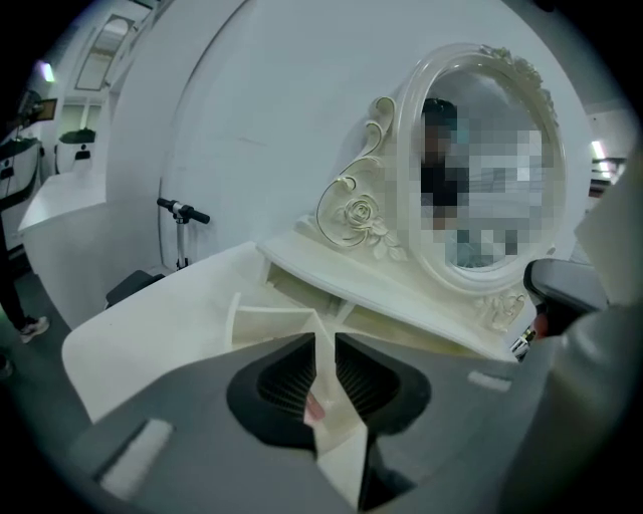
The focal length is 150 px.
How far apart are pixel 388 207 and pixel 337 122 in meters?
0.212

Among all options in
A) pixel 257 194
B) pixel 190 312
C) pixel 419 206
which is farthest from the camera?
pixel 257 194

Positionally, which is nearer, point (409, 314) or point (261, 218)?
point (409, 314)

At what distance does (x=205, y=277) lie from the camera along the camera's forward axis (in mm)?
229

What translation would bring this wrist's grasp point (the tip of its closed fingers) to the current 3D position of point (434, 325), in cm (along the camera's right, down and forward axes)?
(17.9, 5.9, 9.8)

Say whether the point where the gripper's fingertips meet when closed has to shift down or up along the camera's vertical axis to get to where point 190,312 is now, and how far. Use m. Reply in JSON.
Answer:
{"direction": "down", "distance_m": 0.025}

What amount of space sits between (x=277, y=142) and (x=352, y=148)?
6.79 inches

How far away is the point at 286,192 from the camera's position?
331mm

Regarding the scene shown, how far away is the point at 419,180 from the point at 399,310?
0.747 feet

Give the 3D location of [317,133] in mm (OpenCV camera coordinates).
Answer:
(-11, -272, 272)

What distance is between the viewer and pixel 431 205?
272 millimetres

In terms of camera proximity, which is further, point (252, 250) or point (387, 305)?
point (252, 250)

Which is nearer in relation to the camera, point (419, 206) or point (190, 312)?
point (190, 312)

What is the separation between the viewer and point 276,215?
35.4 cm

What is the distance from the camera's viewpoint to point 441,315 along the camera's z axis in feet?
0.848

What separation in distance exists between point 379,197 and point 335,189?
8.4cm

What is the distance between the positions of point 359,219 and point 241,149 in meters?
0.351

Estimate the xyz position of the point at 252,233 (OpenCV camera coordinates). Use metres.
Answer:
(-0.189, -0.068, 0.383)

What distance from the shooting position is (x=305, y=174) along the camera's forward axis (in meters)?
0.309

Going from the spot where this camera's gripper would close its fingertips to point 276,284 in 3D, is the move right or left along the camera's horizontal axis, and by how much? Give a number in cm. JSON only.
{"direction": "left", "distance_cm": 9.4}

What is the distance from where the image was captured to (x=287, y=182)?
323 millimetres

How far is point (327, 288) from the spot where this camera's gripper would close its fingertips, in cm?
9.1

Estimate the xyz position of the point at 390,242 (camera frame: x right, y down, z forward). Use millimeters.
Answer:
(134, -32, 287)

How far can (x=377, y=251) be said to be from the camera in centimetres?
29.8

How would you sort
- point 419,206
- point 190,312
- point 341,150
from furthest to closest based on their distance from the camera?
point 341,150, point 419,206, point 190,312

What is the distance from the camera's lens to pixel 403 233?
26.9 centimetres

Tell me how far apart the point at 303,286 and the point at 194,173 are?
0.503m
